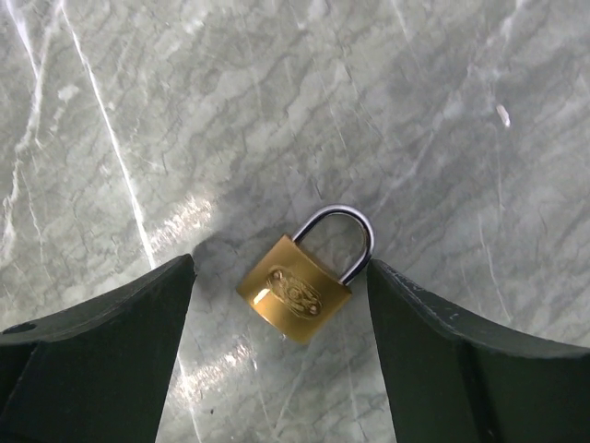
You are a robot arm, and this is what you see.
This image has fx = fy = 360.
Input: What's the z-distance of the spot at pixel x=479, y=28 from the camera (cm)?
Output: 13.7
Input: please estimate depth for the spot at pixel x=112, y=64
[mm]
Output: 144
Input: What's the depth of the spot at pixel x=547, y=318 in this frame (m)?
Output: 0.154
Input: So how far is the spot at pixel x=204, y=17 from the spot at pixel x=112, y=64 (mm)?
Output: 42
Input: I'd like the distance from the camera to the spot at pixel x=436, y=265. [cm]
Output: 15.2
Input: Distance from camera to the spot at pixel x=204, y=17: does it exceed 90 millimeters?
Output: yes
